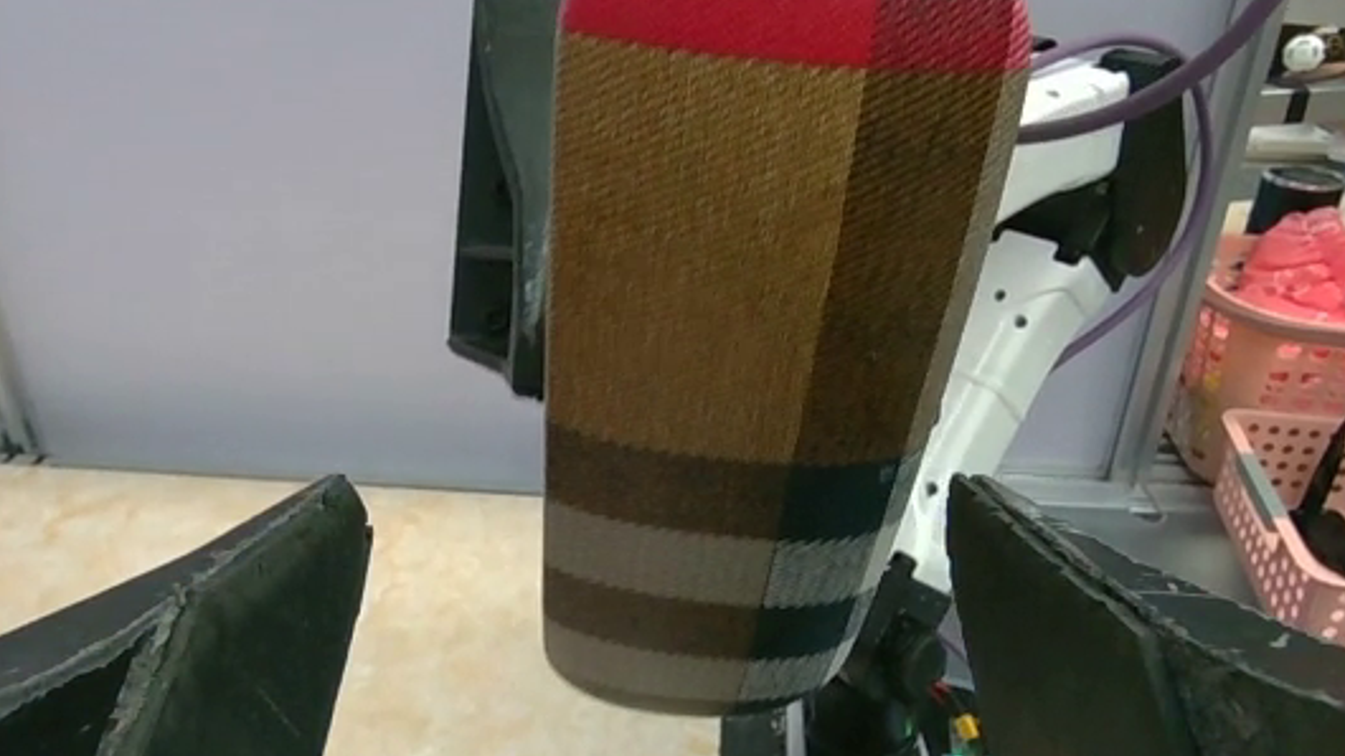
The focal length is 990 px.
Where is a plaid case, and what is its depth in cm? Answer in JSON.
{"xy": [798, 36], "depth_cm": 11.6}
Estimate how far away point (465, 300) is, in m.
0.23
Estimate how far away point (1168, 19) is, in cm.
70.2
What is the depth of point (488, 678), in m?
0.66
